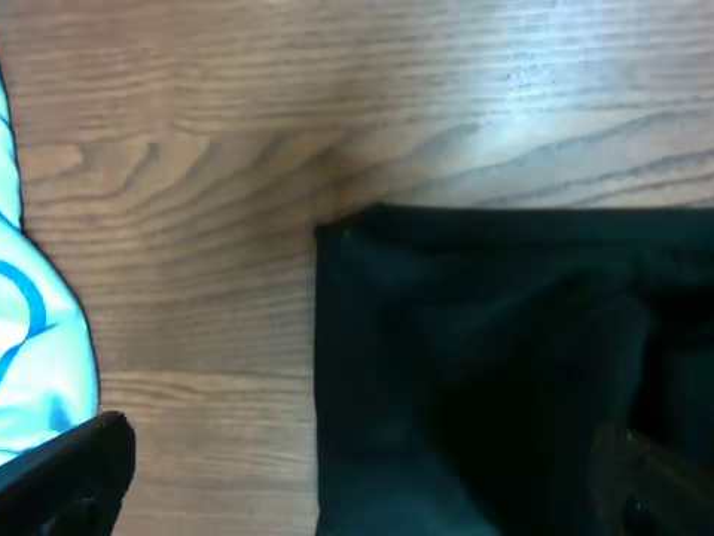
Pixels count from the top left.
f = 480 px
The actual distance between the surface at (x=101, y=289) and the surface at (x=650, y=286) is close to 27.3 centimetres.
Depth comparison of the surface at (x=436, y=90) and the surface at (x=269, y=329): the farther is the surface at (x=269, y=329).
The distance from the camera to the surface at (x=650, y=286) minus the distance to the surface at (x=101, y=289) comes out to -3.8 centimetres.
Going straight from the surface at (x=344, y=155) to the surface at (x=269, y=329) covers 9.7 centimetres.
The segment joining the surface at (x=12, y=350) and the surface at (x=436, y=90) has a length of 24.6 centimetres.
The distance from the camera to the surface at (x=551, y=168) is 21.0 centimetres.
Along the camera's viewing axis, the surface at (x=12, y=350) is 24.9 centimetres out.
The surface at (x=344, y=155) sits 21.9 centimetres from the camera.
